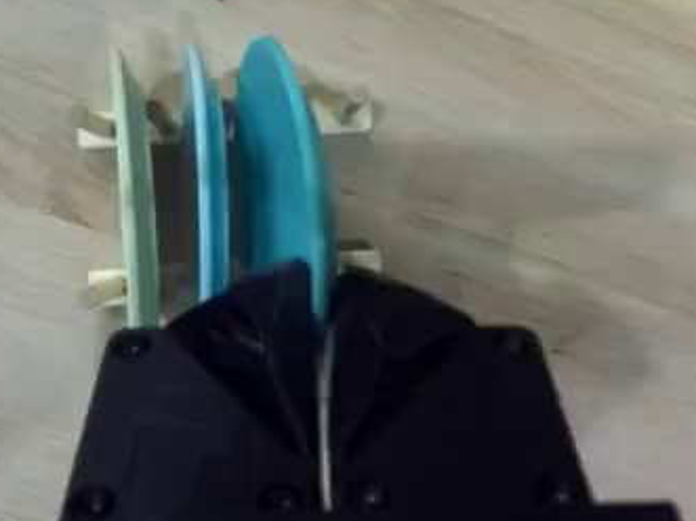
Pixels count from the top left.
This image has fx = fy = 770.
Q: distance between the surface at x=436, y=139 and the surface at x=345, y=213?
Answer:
54 mm.
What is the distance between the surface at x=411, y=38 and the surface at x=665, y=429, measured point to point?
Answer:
221 mm.
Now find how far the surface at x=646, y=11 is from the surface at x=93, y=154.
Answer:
263 mm.
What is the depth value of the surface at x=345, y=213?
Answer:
351 mm.
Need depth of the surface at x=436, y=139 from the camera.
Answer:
353 mm.
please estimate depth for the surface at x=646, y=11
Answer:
362 mm.
